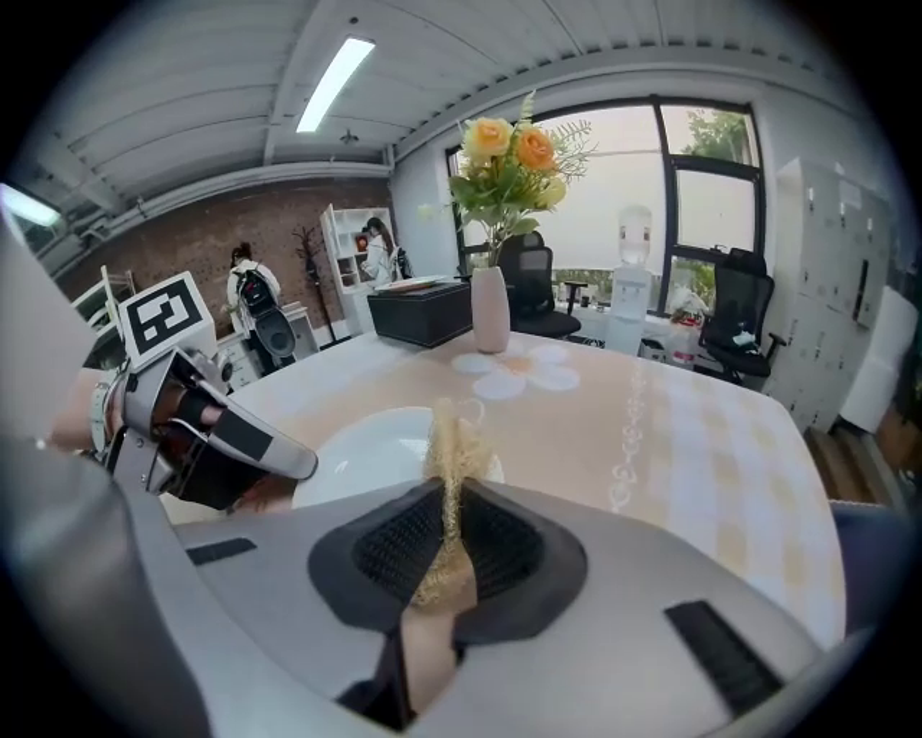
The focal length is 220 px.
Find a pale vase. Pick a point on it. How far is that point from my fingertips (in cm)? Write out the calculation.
Where the fingertips would meet: at (441, 475), depth ≈ 10.7 cm
Pale vase: at (487, 286), depth ≈ 28.9 cm
Ahead = object depth − fingertip depth = 28.9 − 10.7 = 18.2 cm
Right of the fingertips ≈ 5.2 cm
Down from the fingertips ≈ -17.4 cm
Total distance = √(ahead² + right² + down²) = √(18.2² + 5.2² + (-17.4)²) = 25.7 cm
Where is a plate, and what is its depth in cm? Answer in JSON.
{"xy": [418, 283], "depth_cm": 38.8}
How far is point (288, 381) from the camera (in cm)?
33.8
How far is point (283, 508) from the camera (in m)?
0.129
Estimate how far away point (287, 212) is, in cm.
194.4
